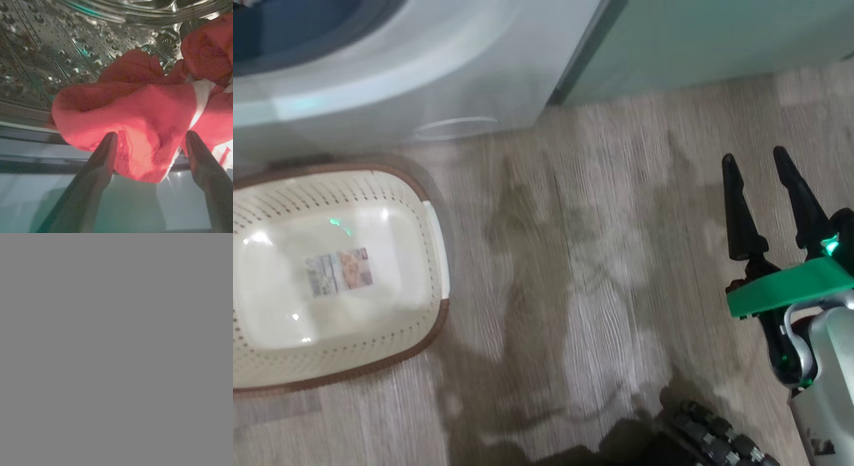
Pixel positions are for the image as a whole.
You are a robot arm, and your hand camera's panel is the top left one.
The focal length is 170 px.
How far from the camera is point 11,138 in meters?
0.175

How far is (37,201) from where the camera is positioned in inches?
6.02

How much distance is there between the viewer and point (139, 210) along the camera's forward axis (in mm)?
139

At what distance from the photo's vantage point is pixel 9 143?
0.172 meters

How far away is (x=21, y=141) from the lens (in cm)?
17.6

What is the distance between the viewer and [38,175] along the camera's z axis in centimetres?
16.4

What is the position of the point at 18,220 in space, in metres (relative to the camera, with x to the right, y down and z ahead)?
(-0.075, 0.081, 0.145)

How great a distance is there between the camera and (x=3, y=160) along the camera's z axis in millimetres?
166

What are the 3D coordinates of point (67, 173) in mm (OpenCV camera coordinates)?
(-42, 51, 165)

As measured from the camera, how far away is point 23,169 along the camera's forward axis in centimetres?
16.5

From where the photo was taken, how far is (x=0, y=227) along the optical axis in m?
0.140
